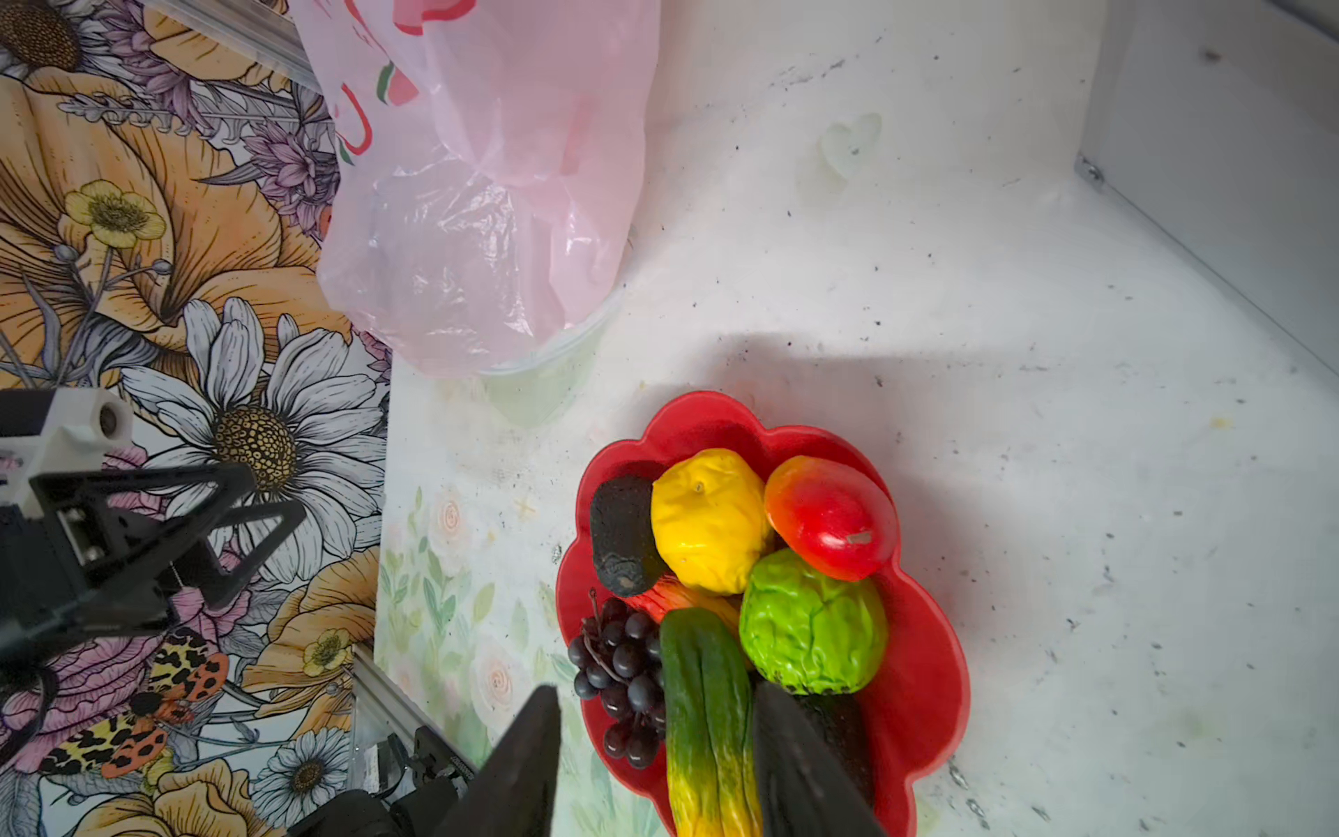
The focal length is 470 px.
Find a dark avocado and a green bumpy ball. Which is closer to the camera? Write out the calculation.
Dark avocado: pixel (623, 535), depth ≈ 27.3 cm
Green bumpy ball: pixel (811, 623), depth ≈ 21.8 cm
Depths: 21.8 < 27.3
Closer: green bumpy ball
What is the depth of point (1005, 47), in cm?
23.0
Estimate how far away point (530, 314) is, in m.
0.369
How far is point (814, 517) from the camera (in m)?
0.199
